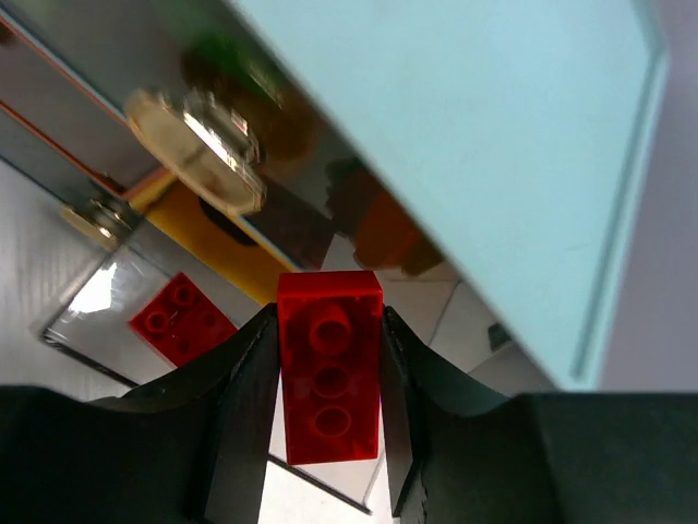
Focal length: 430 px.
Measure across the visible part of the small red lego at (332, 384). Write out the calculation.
True size: about 6.3 cm
Endpoints: (329, 272), (335, 460)
Size in pixels = sqrt((335 - 329)^2 + (460 - 272)^2) = 188 px
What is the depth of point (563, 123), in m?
0.170
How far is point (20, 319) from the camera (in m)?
0.239
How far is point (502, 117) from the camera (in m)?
0.139
